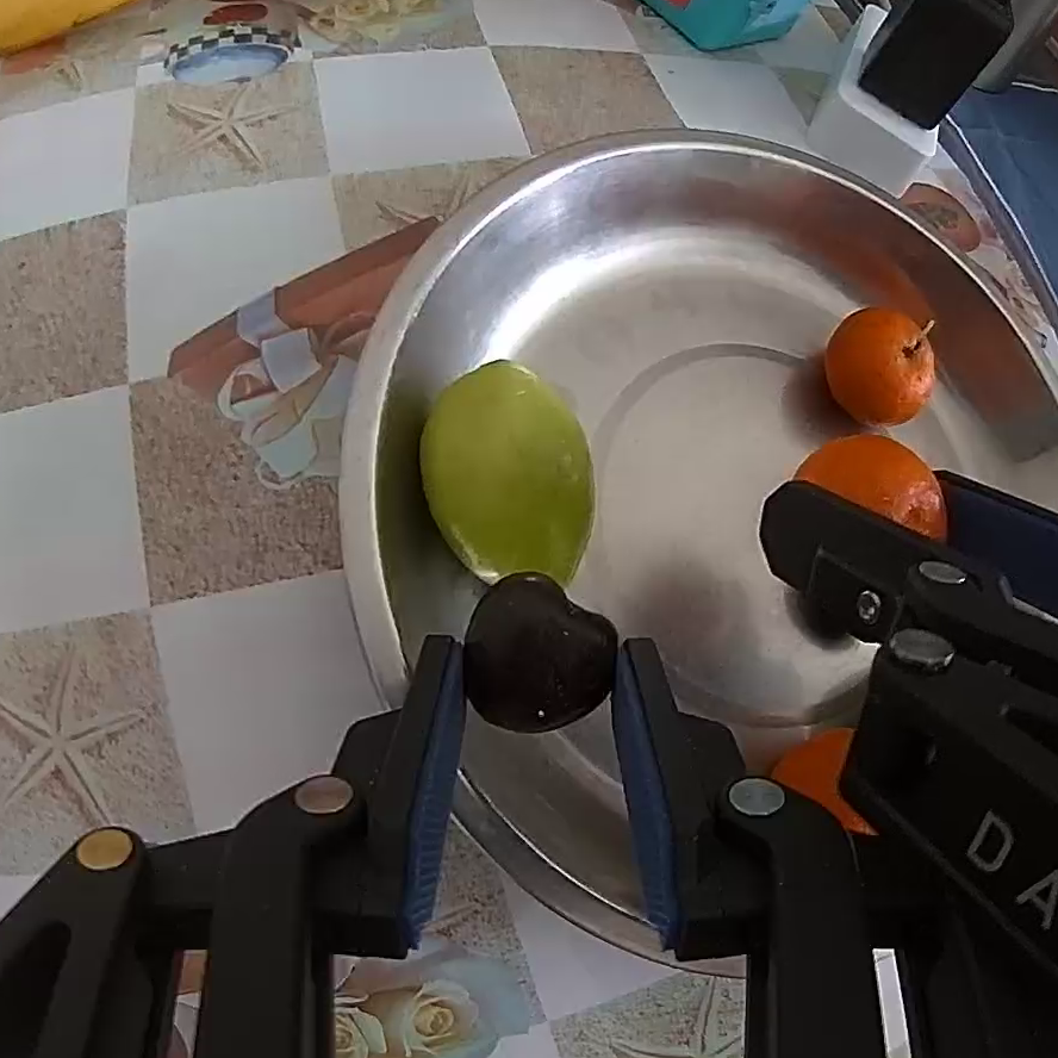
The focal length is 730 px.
Facing the lens head-on, would the orange near [877, 359] be off to your left or right? left
Split the photo with one vertical cut so the small dark fruit near [540, 659] and the orange near [877, 359] land in different parts: is the orange near [877, 359] in the left or right part? right
If the small dark fruit near [540, 659] gets picked up only if it is not farther from the camera than the orange near [877, 359], does the small dark fruit near [540, 659] get picked up? yes
Starting at the camera, which would the arm touch after the shorter straight move, the small dark fruit near [540, 659] or the orange near [877, 359]? the small dark fruit
